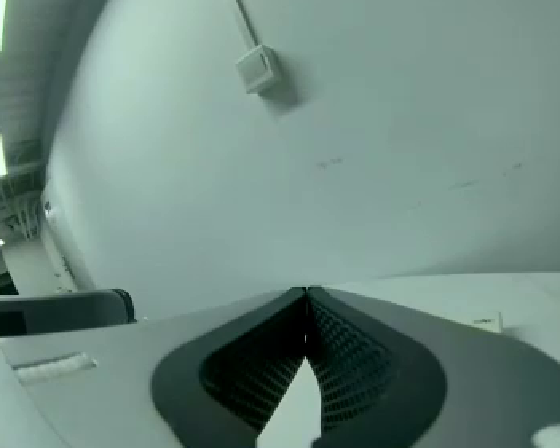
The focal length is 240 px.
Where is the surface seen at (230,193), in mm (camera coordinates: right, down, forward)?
(-145, -86, 699)

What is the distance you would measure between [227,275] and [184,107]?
58.0 cm

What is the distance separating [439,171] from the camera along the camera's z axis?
1.270ft

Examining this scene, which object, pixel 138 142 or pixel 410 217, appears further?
pixel 138 142

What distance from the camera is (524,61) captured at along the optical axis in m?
0.22

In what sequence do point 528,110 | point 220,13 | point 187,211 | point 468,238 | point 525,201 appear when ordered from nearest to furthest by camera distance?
point 528,110 < point 525,201 < point 468,238 < point 220,13 < point 187,211

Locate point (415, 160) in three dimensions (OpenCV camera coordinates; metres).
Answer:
(0.258, -0.115, 0.403)

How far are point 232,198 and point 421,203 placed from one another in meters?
0.50

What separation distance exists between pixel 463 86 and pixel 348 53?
0.23 meters

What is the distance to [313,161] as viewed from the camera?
0.52 metres

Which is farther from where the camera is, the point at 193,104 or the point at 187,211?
the point at 187,211

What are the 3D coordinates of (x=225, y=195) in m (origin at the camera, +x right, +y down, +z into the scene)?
(-0.161, -0.082, 0.712)

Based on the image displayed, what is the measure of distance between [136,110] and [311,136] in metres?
0.75

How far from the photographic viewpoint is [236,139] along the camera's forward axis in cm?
60.6

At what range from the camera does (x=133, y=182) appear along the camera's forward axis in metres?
1.02

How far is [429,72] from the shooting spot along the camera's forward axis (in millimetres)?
318

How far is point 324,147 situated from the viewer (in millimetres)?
490

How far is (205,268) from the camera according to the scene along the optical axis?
0.94 m

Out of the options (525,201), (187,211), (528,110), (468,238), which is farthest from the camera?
(187,211)

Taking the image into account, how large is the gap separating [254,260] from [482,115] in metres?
0.70

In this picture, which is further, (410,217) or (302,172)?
(302,172)

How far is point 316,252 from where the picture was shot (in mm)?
623

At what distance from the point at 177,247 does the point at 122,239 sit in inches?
25.70
